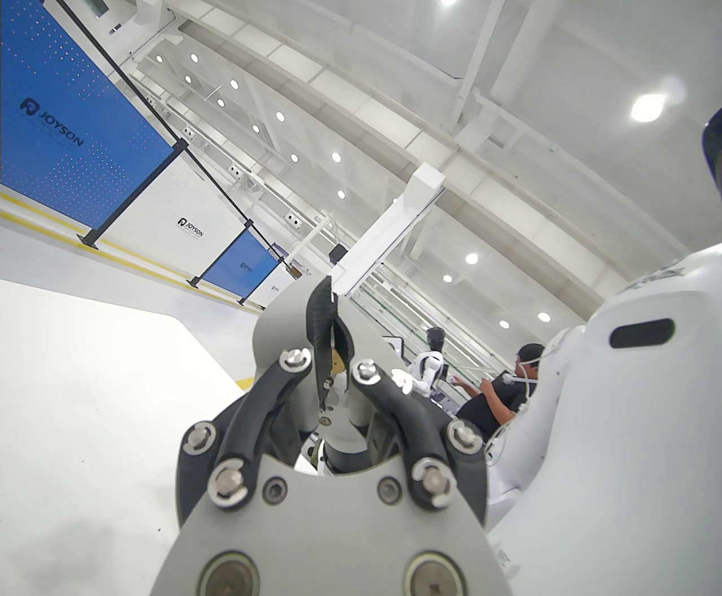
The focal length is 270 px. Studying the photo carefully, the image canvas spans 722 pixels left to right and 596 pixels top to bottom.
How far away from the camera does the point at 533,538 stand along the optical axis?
0.772ft

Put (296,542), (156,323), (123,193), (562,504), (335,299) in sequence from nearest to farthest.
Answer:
1. (296,542)
2. (335,299)
3. (562,504)
4. (156,323)
5. (123,193)

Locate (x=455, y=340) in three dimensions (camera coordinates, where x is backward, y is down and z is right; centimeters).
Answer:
(-709.6, 103.8, 301.2)

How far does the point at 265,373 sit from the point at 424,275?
25.376 ft

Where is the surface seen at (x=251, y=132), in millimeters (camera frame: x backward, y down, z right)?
(-7362, -4714, -2507)

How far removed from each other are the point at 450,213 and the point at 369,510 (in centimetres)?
649.0

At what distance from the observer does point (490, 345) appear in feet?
23.064

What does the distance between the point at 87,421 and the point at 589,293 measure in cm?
705.4

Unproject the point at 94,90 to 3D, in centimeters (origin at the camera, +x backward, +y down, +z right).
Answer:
(-148.1, -129.0, -151.4)

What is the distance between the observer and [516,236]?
535.5 cm

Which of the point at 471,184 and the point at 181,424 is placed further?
the point at 471,184

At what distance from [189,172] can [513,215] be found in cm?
573.7

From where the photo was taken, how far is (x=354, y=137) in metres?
6.105

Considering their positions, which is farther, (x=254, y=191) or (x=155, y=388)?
(x=254, y=191)

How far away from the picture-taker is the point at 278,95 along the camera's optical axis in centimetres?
622.3

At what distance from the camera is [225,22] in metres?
6.000

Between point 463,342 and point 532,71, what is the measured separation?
5.674m

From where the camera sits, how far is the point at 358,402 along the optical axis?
104 mm

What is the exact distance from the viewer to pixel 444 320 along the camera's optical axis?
7.190 metres

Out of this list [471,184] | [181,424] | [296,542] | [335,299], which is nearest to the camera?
[296,542]

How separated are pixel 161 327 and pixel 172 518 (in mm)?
433

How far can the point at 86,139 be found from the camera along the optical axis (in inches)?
63.39

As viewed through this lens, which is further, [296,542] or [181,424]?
[181,424]
